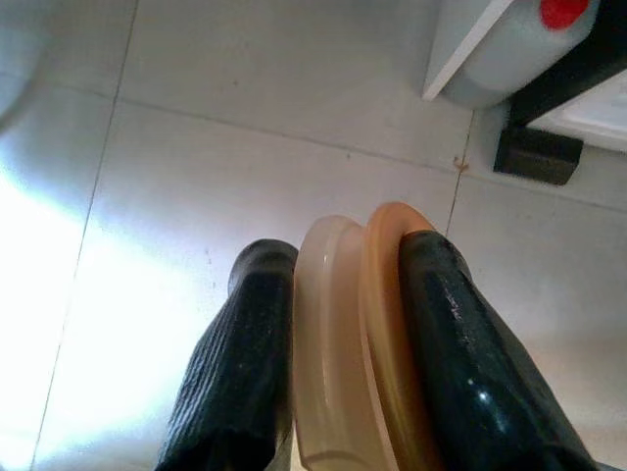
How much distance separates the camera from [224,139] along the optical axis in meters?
0.633

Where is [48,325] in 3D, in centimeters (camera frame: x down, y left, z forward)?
(14.9, 45.0, 65.1)

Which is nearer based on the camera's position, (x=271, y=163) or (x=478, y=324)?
(x=478, y=324)

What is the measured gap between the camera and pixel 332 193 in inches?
25.05

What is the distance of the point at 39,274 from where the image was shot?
2.126ft

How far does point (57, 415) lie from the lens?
2.148 feet

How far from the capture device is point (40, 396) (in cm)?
65.5

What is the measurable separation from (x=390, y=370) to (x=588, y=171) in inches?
27.55

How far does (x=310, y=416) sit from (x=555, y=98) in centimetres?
56.8

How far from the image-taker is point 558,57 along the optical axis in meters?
0.454

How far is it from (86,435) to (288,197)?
20.41 inches

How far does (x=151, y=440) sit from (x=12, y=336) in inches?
11.43

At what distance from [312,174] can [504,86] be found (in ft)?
0.993

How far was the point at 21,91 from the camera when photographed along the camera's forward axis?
64.1 centimetres

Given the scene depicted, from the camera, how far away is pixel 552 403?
56mm

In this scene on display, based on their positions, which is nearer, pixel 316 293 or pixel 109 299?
pixel 316 293

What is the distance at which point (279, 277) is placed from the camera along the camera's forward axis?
0.075 meters

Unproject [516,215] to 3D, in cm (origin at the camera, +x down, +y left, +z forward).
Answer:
(-3.2, -31.1, 62.0)

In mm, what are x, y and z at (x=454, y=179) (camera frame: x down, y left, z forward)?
(-89, -212, 622)

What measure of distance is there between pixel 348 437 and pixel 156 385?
672mm

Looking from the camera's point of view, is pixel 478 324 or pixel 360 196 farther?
pixel 360 196
